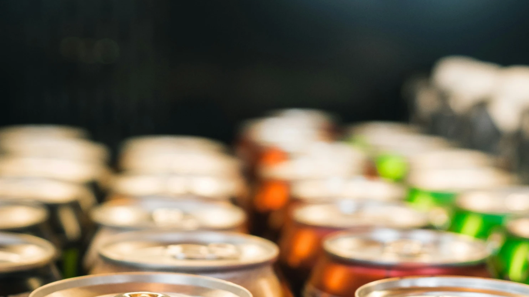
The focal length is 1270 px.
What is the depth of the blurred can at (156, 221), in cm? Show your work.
Opposite edges: (84, 255), (246, 214)
Real size ≈ 6.2 cm
Apparent size = √((246 - 84)² + (255 - 214)²) = 167 px
Depth = focal length · real size / apparent size = 1270 · 6.2 / 167 = 47.1 cm
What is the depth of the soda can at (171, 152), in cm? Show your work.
Opposite edges: (118, 160), (237, 161)
Real size ≈ 7.2 cm
Apparent size = √((237 - 118)² + (161 - 160)²) = 119 px
Depth = focal length · real size / apparent size = 1270 · 7.2 / 119 = 76.8 cm
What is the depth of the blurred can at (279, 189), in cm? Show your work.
Opposite edges: (252, 229), (362, 150)
Real size ≈ 6.4 cm
Apparent size = √((362 - 252)² + (229 - 150)²) = 135 px
Depth = focal length · real size / apparent size = 1270 · 6.4 / 135 = 60.2 cm
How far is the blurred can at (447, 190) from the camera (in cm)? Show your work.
Opposite edges: (408, 185), (517, 181)
Real size ≈ 4.8 cm
Apparent size = √((517 - 408)² + (185 - 181)²) = 109 px
Depth = focal length · real size / apparent size = 1270 · 4.8 / 109 = 55.9 cm
